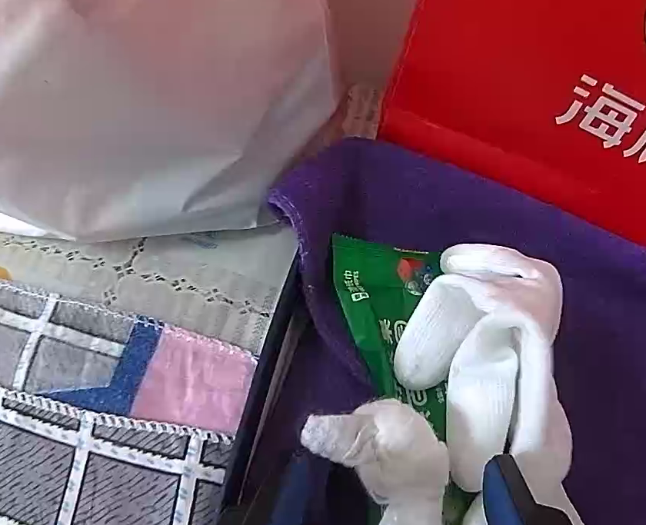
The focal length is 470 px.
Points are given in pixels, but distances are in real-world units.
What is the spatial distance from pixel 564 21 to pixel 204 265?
168 millimetres

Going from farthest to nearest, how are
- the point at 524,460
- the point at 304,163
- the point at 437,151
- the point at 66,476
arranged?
the point at 437,151
the point at 304,163
the point at 66,476
the point at 524,460

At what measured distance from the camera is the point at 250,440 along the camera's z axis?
13.3cm

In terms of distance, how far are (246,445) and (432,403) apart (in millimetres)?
67

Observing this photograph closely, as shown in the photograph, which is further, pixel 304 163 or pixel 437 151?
pixel 437 151

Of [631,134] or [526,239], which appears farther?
[526,239]

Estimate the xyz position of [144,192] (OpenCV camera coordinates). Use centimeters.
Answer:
(-6.5, -2.7, 16.2)

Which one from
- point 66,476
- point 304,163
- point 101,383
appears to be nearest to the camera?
point 66,476

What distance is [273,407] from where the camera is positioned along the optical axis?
0.148 meters

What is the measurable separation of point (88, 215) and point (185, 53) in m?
0.073

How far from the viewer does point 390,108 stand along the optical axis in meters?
0.196

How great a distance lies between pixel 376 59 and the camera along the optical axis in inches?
8.34

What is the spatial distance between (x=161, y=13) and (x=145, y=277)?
11.0cm

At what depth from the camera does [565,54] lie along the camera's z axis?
0.146 metres

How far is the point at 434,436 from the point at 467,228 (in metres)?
0.102

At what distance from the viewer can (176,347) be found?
0.172 metres

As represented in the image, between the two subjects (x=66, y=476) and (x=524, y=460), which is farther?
(x=66, y=476)

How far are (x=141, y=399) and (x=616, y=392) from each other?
20.2cm

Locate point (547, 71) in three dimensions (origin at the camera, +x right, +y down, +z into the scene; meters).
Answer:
(0.081, -0.076, 0.155)

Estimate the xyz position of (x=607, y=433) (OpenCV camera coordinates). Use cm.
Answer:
(12.3, 7.1, 16.8)

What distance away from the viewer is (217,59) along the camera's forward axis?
5.30 inches

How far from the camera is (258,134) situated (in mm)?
173

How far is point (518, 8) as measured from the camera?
141 mm
